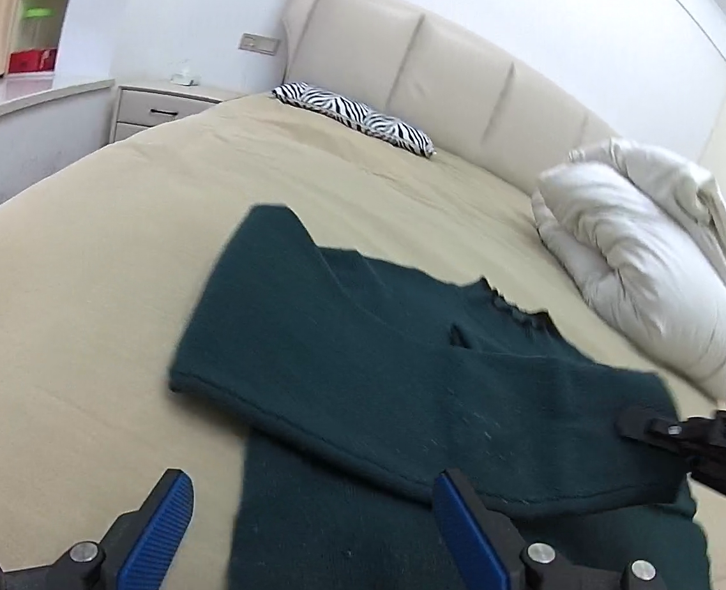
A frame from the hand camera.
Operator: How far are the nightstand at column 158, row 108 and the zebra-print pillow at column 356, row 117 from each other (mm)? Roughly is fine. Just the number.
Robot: 839
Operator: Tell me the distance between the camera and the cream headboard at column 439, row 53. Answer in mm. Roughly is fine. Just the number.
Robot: 1550
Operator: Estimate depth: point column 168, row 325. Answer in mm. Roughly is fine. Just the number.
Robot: 197
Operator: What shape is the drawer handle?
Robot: The drawer handle is a thin, straight bar.
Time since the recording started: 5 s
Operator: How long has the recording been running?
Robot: 5 seconds
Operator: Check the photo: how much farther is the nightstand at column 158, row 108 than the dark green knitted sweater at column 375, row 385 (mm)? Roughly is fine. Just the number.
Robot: 1169
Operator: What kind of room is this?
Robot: A bedroom
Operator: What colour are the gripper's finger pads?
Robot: The finger pads are blue.
